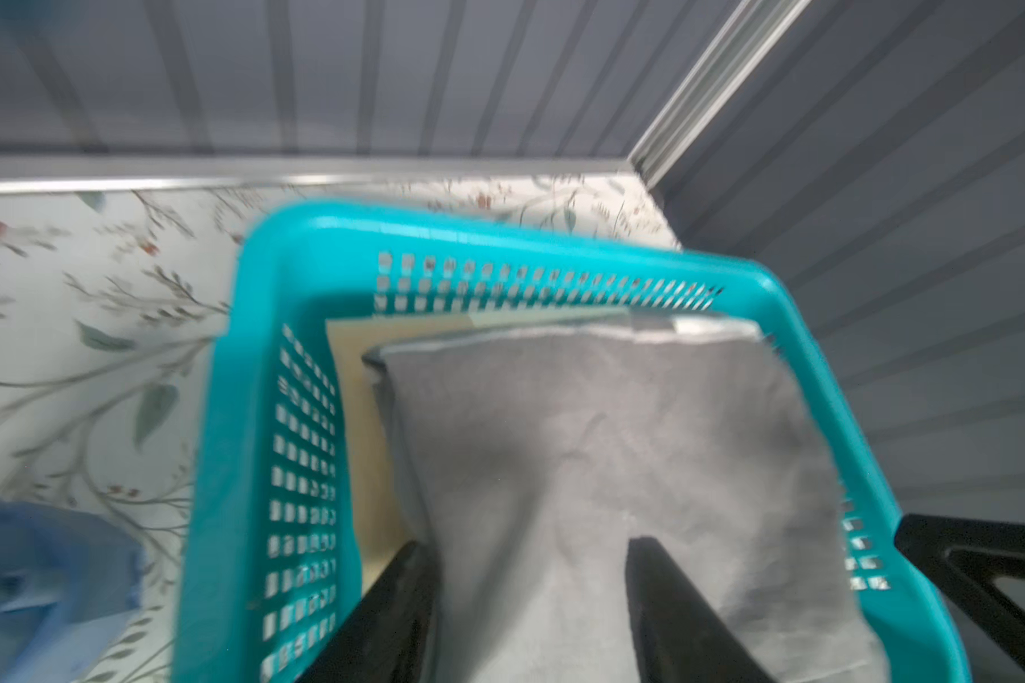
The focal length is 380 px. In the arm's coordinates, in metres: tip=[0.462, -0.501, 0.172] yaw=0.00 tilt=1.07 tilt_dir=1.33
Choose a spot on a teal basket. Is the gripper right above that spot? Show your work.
Teal basket: pixel (334, 259)
Where the gripper would land: (470, 564)
Error right in the picture ~ -0.070 m
Error up in the picture ~ 0.115 m
Picture right, in the arm's axes = (cos(yaw), sin(yaw)) = (cos(0.00), sin(0.00)) = (1.000, 0.000)
Picture up, in the arm's axes = (-sin(yaw), cos(yaw)) = (0.000, 1.000)
Move = error right * picture right + error up * picture up = -0.070 * (1.000, 0.000) + 0.115 * (0.000, 1.000) = (-0.070, 0.115) m
Target = tip + move = (0.462, -0.501) + (-0.070, 0.115) = (0.392, -0.386) m
Distance to move = sqrt((-0.070)**2 + 0.115**2) = 0.135 m
Lined up (within 0.02 m)? 0.135 >= 0.02, so no
